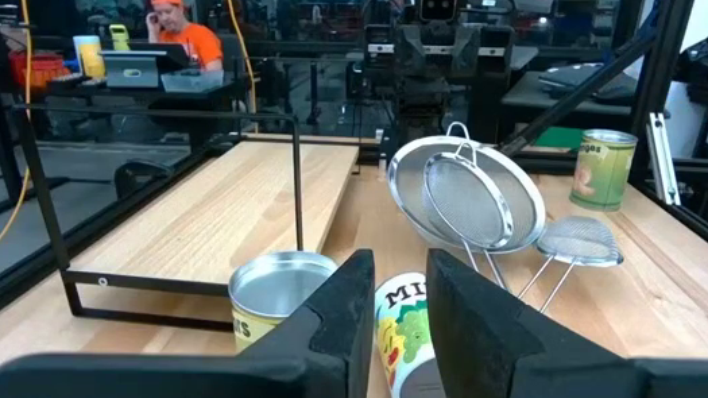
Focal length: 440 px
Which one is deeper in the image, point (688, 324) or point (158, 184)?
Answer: Point (158, 184).
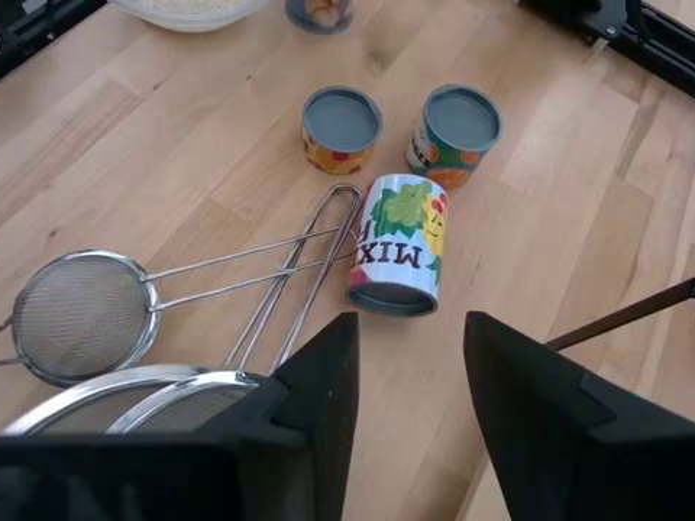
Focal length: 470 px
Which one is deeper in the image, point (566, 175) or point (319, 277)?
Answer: Point (566, 175).
